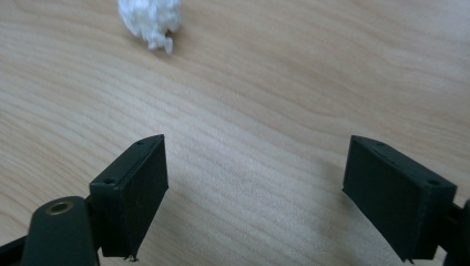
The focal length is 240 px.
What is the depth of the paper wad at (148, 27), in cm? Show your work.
Actual size ~ 3.1 cm
Endpoints: (126, 27), (179, 27)
Size in pixels = 179 - 126 = 53 px
Depth = focal length * actual size / size in pixels = 240 * 3.1 / 53 = 14.0 cm
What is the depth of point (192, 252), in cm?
10.7
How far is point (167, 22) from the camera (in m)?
0.136
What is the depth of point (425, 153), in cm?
12.2
